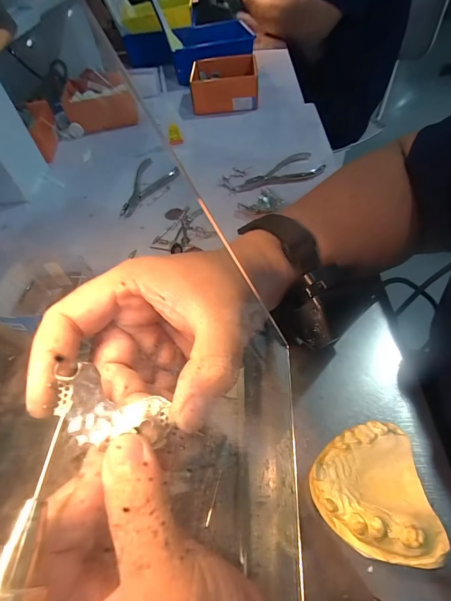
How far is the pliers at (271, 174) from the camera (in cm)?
43.1
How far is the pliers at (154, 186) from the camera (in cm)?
43.2
